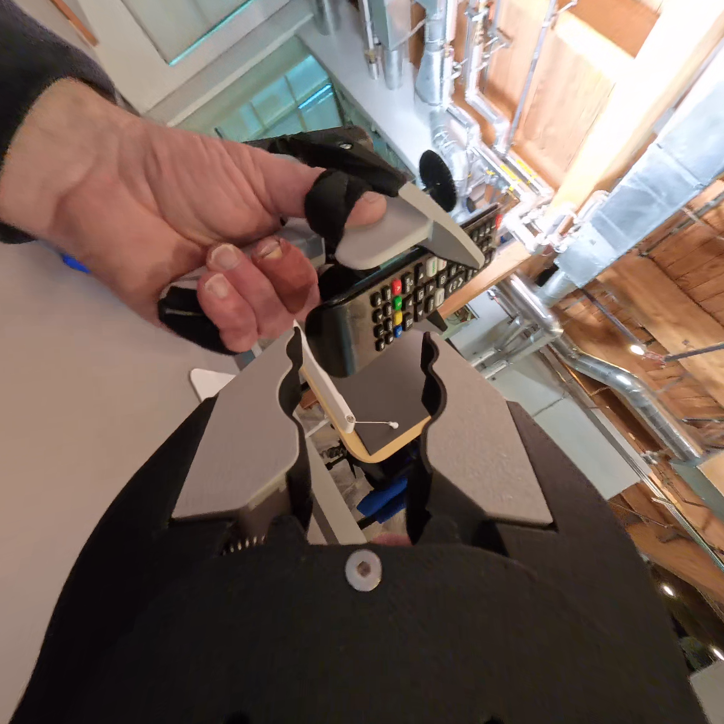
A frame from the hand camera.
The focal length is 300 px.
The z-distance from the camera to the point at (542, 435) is 8 centimetres.
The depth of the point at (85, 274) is 41 centimetres.
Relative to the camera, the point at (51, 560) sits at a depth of 21 centimetres.
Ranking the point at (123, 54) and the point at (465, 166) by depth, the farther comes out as the point at (123, 54).
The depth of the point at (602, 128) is 192 centimetres.
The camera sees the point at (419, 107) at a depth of 332 centimetres.
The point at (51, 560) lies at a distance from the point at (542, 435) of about 32 centimetres.
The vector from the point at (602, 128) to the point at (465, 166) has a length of 135 centimetres.
